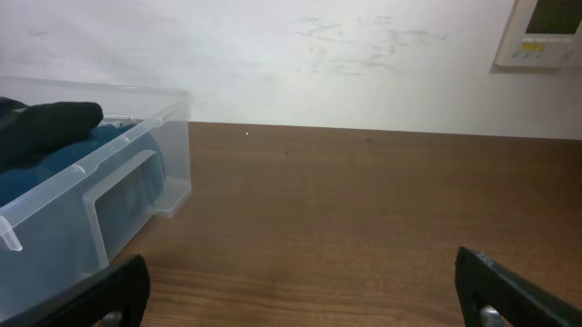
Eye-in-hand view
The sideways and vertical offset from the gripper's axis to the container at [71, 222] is 16.7 cm to the left and 6.3 cm down.
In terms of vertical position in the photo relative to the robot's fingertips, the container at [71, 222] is further up.
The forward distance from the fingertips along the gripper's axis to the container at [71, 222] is 11.1 cm.
